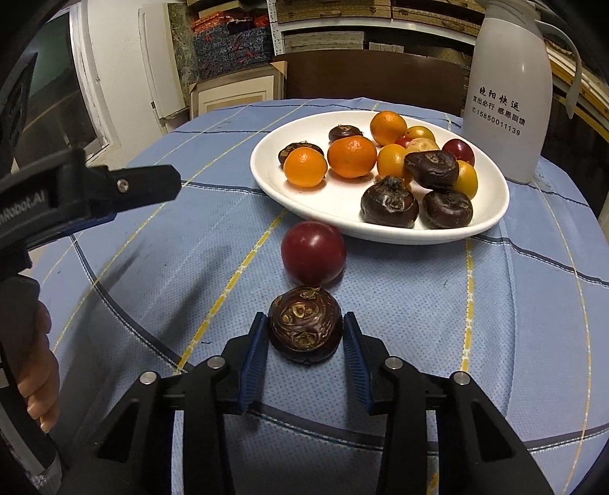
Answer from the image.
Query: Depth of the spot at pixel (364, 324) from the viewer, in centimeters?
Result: Roughly 12.8 cm.
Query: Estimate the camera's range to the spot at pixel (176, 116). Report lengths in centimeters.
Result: Roughly 108.3 cm.
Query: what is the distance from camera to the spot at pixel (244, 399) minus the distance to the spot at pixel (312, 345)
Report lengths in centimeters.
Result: Roughly -3.9 cm.
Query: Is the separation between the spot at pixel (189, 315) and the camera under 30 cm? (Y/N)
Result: Y.
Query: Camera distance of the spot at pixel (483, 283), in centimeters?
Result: Roughly 13.3 cm.
